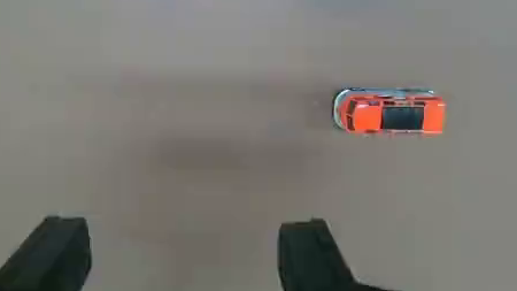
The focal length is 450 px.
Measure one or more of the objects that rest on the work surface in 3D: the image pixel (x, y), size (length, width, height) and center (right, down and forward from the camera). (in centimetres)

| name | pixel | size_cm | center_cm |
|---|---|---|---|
| orange toy car | [356, 109] | [12.1, 4.8, 5.2] | [15.3, -4.6, 55.7] |

